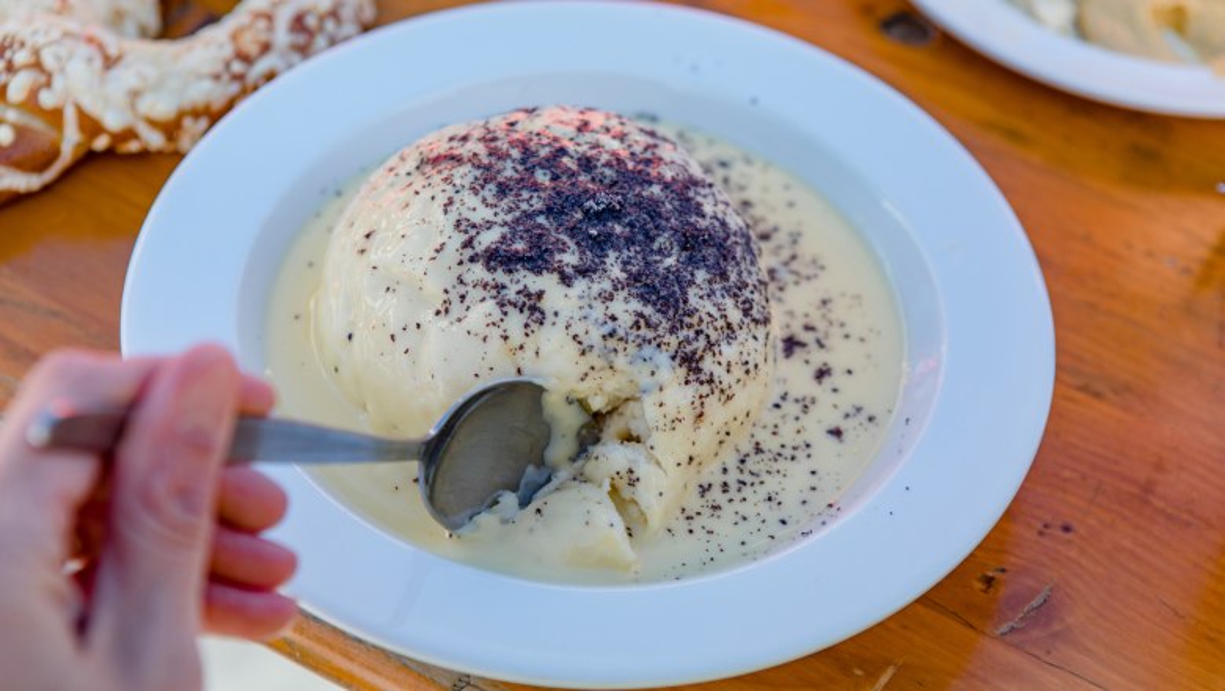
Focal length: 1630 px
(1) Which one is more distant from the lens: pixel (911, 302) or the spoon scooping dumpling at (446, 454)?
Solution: pixel (911, 302)
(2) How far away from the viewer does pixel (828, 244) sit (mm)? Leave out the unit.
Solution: 481
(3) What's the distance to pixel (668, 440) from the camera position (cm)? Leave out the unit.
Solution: 40.2
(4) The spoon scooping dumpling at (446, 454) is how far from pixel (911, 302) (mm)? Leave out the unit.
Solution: 151
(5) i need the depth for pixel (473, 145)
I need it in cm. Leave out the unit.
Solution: 44.0
